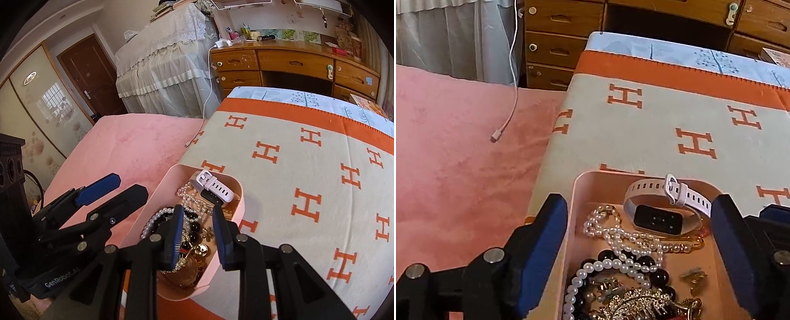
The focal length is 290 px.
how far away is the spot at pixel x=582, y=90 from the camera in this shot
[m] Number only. 0.386
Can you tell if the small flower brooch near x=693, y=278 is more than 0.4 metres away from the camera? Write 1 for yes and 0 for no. 0
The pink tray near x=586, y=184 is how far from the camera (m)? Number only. 0.240
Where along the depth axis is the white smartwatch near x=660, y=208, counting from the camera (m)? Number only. 0.262
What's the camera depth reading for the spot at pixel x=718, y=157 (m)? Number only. 0.314
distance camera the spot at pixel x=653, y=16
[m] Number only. 0.985
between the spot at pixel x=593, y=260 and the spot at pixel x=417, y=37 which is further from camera spot at pixel x=417, y=37
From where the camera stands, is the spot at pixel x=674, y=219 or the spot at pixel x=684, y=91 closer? spot at pixel x=674, y=219
